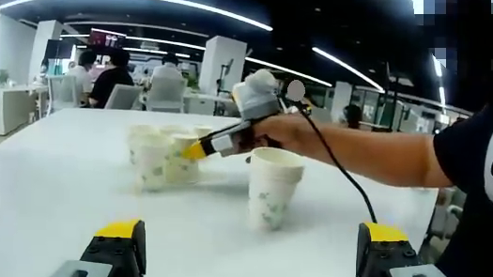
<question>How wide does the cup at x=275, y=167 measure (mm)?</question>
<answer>approximately 58 mm</answer>
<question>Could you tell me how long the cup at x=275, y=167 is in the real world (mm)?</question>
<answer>approximately 117 mm</answer>
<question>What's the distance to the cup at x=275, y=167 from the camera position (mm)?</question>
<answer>approximately 228 mm</answer>
